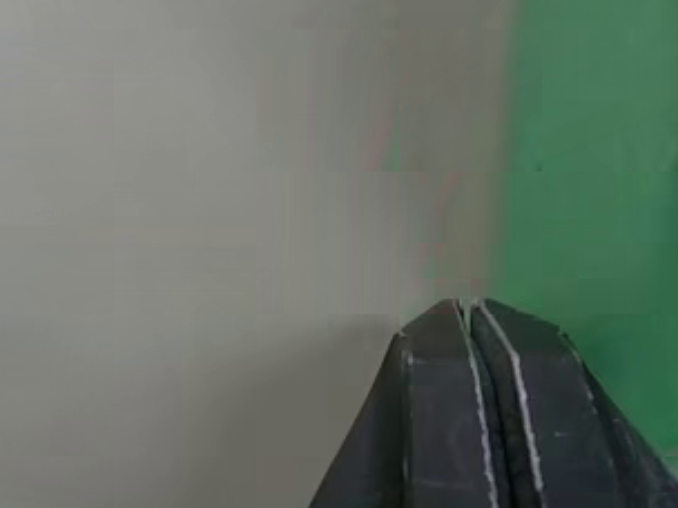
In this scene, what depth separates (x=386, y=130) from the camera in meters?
0.136

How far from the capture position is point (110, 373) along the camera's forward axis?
112 millimetres

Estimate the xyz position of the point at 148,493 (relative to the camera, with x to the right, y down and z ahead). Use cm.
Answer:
(-2.2, 2.8, 10.5)

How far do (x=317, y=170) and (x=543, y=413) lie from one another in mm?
71

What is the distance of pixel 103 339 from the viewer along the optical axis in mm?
114

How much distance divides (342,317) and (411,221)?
0.019 metres

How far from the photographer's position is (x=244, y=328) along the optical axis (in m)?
0.118

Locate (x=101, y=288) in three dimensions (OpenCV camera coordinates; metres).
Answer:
(-0.031, 0.005, 0.117)

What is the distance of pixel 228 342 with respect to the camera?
0.117 meters

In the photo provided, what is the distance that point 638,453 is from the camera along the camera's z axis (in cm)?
6.7

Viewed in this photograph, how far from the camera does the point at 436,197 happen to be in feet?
0.430

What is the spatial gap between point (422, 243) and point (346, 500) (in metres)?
0.067

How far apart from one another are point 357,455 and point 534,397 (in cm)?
1.5

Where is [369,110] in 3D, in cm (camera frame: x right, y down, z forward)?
(0.5, -2.2, 13.7)

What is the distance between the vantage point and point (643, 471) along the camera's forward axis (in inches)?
2.57

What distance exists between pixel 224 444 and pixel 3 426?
1.03 inches

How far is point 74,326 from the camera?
0.374 ft
